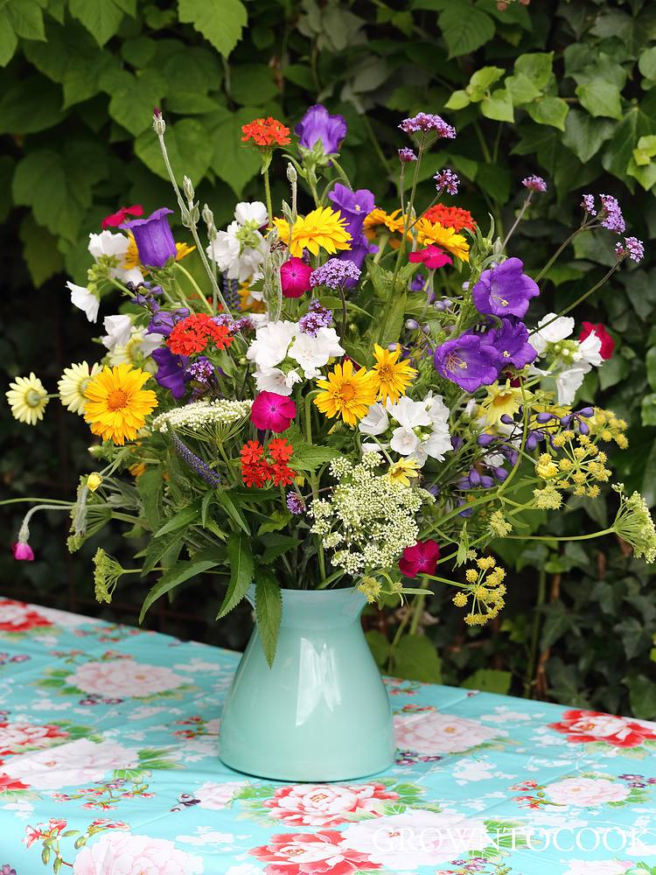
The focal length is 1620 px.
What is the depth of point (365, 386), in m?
1.362
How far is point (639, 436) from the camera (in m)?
2.068
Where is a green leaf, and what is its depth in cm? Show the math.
Pixel: (268, 612)
Edges: (265, 570), (270, 667)
Apparent size = √((270 − 265)² + (667 − 570)²) = 97 px
Physical size ≈ 8.5 cm
Depth = focal length × physical size ÷ apparent size = 1620 × 8.5 ÷ 97 = 142.0 cm
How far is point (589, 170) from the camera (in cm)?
203.7
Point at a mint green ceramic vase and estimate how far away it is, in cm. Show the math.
Pixel: (310, 697)
Edges: (289, 780), (336, 591)
Apparent size = √((336 − 289)² + (780 − 591)²) = 195 px
Physical size ≈ 17.8 cm
Depth = focal length × physical size ÷ apparent size = 1620 × 17.8 ÷ 195 = 147.9 cm
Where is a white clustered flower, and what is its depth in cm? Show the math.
Pixel: (366, 516)
Edges: (366, 453), (367, 570)
Apparent size = √((367 − 366)² + (570 − 453)²) = 117 px
Physical size ≈ 9.9 cm
Depth = focal length × physical size ÷ apparent size = 1620 × 9.9 ÷ 117 = 137.1 cm
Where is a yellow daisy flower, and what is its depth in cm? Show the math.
Pixel: (118, 402)
Edges: (105, 439), (131, 367)
Apparent size = √((131 − 105)² + (439 − 367)²) = 77 px
Physical size ≈ 6.5 cm
Depth = focal length × physical size ÷ apparent size = 1620 × 6.5 ÷ 77 = 136.8 cm
